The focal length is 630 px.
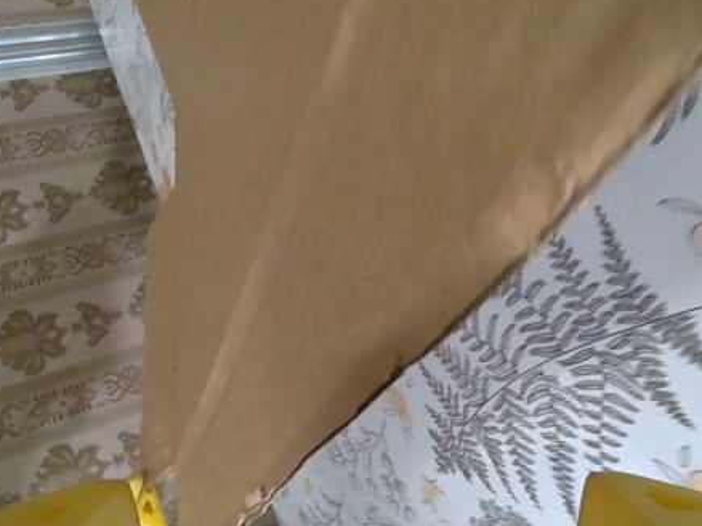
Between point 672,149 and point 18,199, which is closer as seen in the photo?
point 672,149

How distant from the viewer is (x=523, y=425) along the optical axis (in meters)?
0.219

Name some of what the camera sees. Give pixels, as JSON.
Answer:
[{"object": "paper box", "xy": [379, 113]}]

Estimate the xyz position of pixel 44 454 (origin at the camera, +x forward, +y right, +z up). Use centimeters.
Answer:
(59.0, -29.2, -18.2)

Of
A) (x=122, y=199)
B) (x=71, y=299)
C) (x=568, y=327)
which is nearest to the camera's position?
(x=568, y=327)

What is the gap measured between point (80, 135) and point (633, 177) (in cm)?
68.3

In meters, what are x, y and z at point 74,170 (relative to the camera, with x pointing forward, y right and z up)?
(0.694, -0.307, 0.102)

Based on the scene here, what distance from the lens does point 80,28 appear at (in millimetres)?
722

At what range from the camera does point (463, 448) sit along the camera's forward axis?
25.7 centimetres

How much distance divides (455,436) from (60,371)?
1.615 feet

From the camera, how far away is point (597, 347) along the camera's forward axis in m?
0.179

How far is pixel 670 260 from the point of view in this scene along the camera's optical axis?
0.497 ft

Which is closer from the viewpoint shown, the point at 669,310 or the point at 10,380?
the point at 669,310

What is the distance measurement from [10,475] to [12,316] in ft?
0.501

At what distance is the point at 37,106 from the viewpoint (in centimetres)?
70.5

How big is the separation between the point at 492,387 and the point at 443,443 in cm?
5.5

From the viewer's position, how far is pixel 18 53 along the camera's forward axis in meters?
0.696

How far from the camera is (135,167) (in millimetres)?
720
